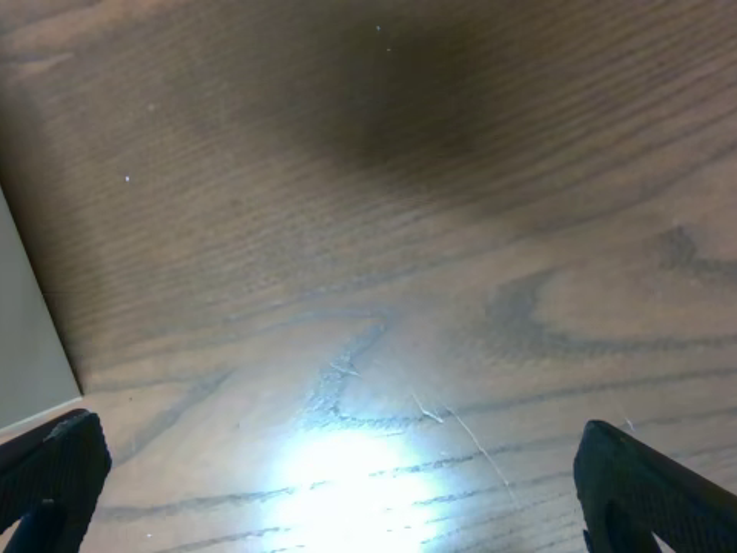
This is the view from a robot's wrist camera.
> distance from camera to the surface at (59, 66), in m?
0.24 metres
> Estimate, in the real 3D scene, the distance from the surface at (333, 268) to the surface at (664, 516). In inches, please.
7 inches
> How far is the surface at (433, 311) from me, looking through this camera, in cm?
23 centimetres
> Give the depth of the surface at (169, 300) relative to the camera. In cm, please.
24 centimetres
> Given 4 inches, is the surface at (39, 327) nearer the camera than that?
no
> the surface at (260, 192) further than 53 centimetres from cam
no
